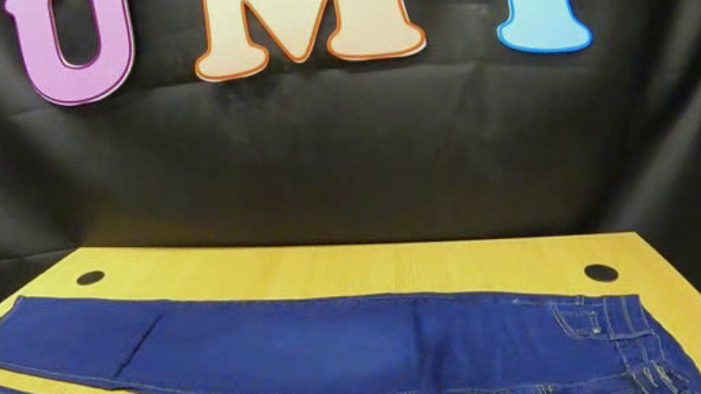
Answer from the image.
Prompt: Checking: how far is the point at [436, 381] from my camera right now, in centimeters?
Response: It's roughly 38.3 cm from the lens.

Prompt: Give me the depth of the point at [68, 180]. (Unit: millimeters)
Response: 682 mm from the camera.

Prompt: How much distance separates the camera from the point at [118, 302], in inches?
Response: I'd estimate 21.0 in.

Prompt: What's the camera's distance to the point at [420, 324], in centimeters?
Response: 47.9 cm from the camera.

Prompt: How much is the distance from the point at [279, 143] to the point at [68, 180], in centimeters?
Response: Roughly 40.7 cm.

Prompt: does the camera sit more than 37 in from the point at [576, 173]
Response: no

